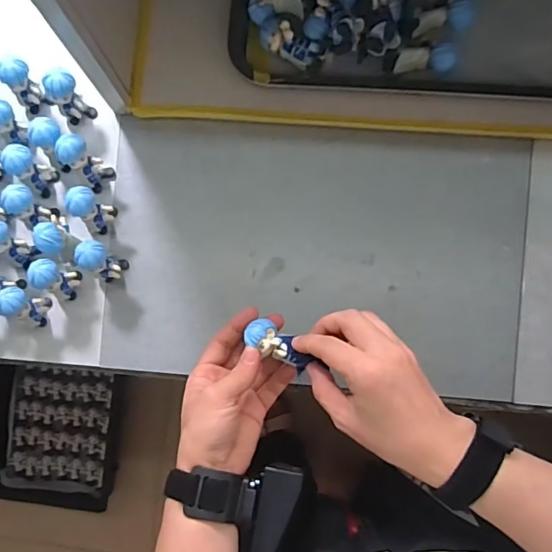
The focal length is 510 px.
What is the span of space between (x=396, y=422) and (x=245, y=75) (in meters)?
0.352

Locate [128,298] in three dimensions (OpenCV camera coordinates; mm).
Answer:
(-148, 25, 506)

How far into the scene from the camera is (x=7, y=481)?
1.163 metres

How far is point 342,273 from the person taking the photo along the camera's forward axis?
493mm

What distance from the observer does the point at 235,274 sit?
0.501m

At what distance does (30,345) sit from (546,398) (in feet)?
1.644

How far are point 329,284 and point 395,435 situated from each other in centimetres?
20.4

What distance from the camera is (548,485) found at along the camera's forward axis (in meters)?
0.303

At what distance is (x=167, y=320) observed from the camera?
0.501 metres

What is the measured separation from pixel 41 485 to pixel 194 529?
1.059 m

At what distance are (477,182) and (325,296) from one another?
6.99 inches

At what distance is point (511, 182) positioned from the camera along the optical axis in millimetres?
504

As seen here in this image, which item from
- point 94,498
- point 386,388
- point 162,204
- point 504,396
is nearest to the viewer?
point 386,388

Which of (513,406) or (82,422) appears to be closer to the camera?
(513,406)

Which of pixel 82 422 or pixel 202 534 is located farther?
pixel 82 422

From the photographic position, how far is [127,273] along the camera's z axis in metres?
0.510

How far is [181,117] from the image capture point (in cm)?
51.8

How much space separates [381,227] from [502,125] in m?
0.139

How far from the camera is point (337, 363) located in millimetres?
328

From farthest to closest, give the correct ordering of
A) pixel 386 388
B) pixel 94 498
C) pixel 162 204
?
pixel 94 498
pixel 162 204
pixel 386 388

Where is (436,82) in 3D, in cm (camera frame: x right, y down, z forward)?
(14.5, -16.9, 50.1)

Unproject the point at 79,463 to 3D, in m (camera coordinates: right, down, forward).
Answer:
(-0.486, 0.464, 1.179)

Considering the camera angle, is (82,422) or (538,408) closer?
(538,408)
